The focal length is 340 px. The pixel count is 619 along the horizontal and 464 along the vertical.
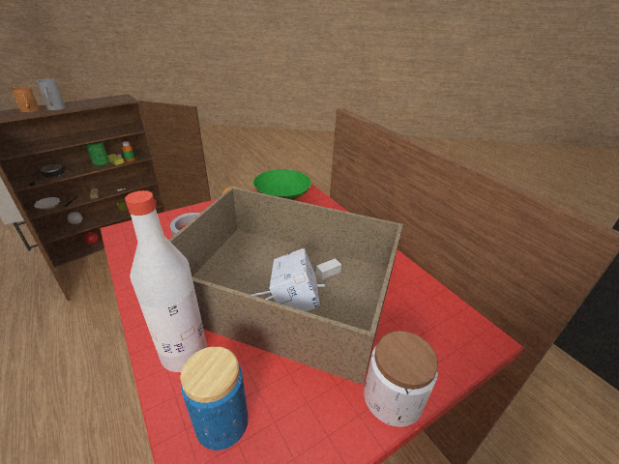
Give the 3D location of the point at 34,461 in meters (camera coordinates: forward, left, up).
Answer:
(1.057, 0.846, -0.706)

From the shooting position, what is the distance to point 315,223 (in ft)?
2.54

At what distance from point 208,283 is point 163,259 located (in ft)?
0.39

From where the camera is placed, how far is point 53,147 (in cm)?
153.5

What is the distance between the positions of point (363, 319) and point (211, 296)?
0.28 m

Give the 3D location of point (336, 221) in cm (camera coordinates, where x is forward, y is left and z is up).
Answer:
(75.2, -5.8, 2.2)

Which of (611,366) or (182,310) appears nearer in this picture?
(182,310)

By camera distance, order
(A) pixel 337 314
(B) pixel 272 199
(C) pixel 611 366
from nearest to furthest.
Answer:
(A) pixel 337 314
(B) pixel 272 199
(C) pixel 611 366

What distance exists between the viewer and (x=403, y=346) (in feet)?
1.56

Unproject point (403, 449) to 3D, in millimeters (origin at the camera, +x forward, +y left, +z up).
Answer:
(1119, -307, -710)

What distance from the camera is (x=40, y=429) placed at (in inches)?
44.53

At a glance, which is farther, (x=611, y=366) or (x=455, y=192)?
(x=611, y=366)

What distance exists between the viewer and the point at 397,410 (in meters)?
0.46

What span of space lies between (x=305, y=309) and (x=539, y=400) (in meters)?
1.20

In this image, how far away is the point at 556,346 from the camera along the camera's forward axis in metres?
1.47

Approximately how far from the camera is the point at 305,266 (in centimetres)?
60.0

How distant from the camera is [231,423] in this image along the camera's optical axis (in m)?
0.43

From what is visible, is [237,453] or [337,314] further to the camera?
[337,314]

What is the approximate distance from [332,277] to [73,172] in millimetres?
1553

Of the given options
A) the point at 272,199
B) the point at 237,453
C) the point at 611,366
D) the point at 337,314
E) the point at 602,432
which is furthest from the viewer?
the point at 611,366

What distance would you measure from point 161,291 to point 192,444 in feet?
0.70

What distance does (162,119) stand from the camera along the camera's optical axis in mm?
1681

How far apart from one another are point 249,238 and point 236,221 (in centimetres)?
5.5
